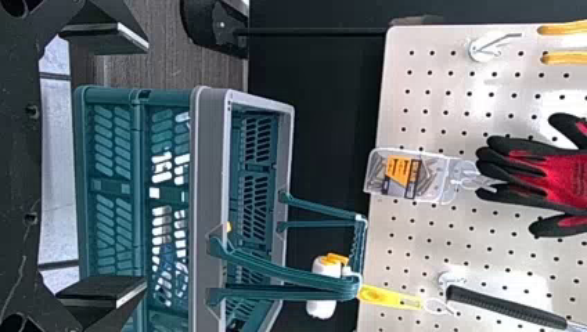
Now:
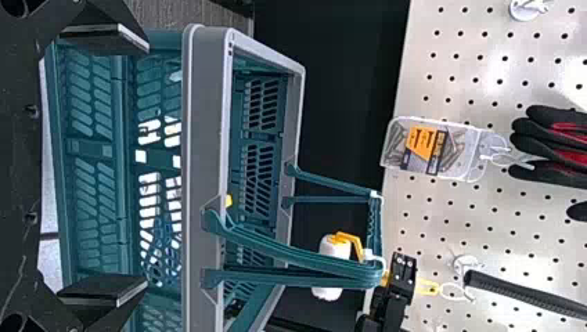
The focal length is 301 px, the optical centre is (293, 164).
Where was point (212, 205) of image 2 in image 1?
[215, 233]
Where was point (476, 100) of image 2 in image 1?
[448, 130]
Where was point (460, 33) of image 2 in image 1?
[429, 73]
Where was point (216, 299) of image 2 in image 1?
[219, 315]
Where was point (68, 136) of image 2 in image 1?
[91, 176]
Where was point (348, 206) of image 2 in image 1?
[337, 229]
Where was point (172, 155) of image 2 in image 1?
[181, 191]
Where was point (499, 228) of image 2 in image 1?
[476, 246]
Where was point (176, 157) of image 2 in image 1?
[184, 192]
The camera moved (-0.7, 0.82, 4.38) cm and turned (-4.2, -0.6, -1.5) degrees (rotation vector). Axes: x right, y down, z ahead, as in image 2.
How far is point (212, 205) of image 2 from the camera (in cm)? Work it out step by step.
Same point in image 1: (215, 233)
Lens distortion: small
With the camera's turn undone = (215, 233) rotated by (4.2, 0.6, 1.5) degrees = (218, 208)
Disparity in x = 218 - 212 = 6 px, too small to triangulate
Depth by eye ≈ 20.8 cm
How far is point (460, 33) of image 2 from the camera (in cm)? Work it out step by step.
Same point in image 1: (429, 73)
Lens distortion: small
With the camera's turn undone = (429, 73) rotated by (4.2, 0.6, 1.5) degrees = (439, 52)
Disparity in x = 439 - 460 = -21 px
Pixels from centre = 439 - 293 = 146 px
Depth = (focal length × move right - pixels from centre × move ahead) / disparity = (301 × (-0.7) - 146 × 4.38) / (-21) = (-210.7 - 639.48) / (-21) = -850.18 / (-21) = 40.5 cm
